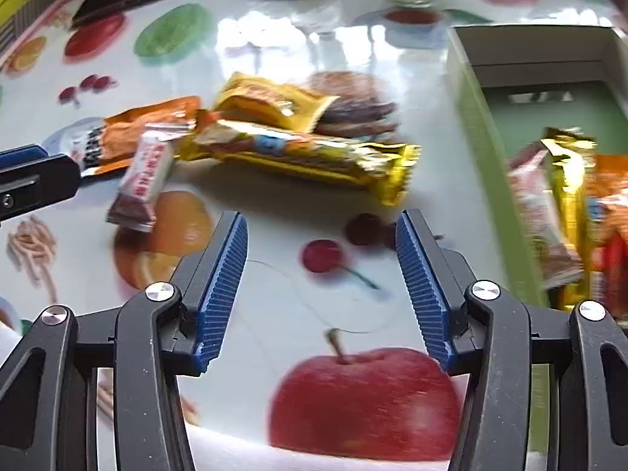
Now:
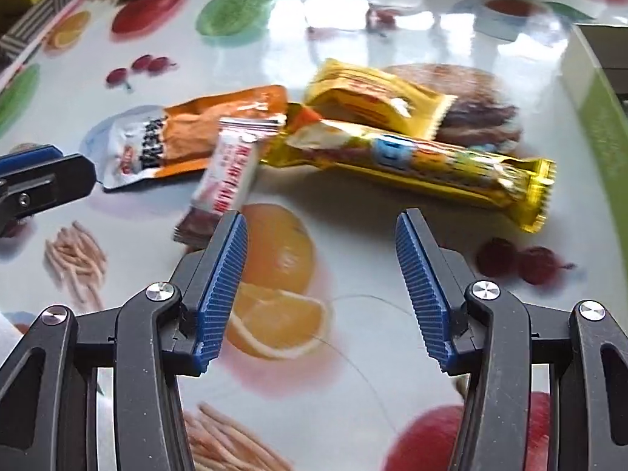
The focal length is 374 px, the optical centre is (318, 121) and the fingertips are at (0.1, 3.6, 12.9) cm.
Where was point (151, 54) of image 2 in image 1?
[97, 74]
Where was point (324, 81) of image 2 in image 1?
[229, 90]
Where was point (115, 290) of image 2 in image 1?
[66, 269]
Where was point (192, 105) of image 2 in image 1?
[126, 115]
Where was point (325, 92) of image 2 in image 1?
[227, 99]
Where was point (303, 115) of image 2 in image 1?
[206, 118]
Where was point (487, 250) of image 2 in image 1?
[355, 224]
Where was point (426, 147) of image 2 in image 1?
[297, 137]
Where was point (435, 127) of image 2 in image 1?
[313, 123]
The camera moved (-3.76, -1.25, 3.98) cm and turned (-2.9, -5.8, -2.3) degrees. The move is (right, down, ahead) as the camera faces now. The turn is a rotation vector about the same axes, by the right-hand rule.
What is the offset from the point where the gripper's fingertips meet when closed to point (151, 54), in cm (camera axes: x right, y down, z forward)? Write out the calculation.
Match in image 1: (97, 74)
Lens distortion: too large to triangulate
Depth ≈ 28.8 cm
Right of the camera ≈ -13.9 cm
Down from the camera ≈ -5.6 cm
From the fingertips = (right, down, depth) - fingertips = (-13.9, -5.6, 28.8) - (0.1, 3.6, 12.9) = (-14.0, -9.2, 15.9) cm
Between the fingers? no
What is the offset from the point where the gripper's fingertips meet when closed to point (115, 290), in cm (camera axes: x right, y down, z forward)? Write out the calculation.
Match in image 1: (66, 269)
Lens distortion: large, but it mostly cancels out here
Corrected for the turn = (66, 269) rotated by (2.9, 5.8, 2.3) degrees = (117, 231)
Disparity in y = 231 - 290 = -59 px
Pixels from centre = 231 - 121 = 110 px
Depth = (focal length · move down - pixels from centre · move ahead) / disparity = (374 · (-1.25) - 110 · 3.98) / (-59) = (-467.5 - 437.8) / (-59) = -905.3 / (-59) = 15.3 cm
Right of the camera ≈ -10.1 cm
Down from the camera ≈ 8.4 cm
From the fingertips = (right, down, depth) - fingertips = (-10.1, 8.4, 15.3) - (0.1, 3.6, 12.9) = (-10.2, 4.8, 2.4) cm
Between the fingers? no
